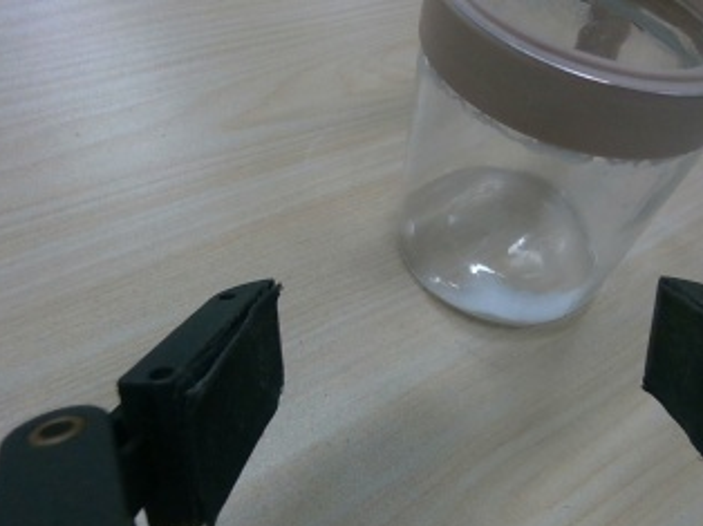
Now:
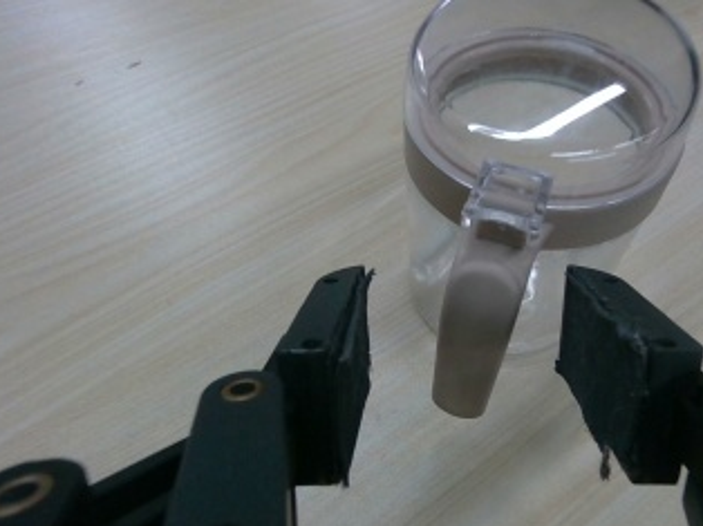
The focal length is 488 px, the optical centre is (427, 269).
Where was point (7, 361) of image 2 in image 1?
out of view
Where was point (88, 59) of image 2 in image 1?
out of view
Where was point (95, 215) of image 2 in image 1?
out of view
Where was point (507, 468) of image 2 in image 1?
out of view
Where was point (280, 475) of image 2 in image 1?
on the gripper
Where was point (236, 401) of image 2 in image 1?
on the gripper
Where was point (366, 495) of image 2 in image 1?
out of view
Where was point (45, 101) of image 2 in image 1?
out of view
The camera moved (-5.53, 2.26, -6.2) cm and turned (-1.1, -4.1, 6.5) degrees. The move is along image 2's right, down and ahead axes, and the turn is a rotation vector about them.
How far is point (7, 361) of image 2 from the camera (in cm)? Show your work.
Same point in image 1: out of view, so can't triangulate
Depth by eye ≈ 18.7 cm
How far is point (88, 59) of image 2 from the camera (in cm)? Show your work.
Same point in image 1: out of view, so can't triangulate
Depth by eye ≈ 30.2 cm
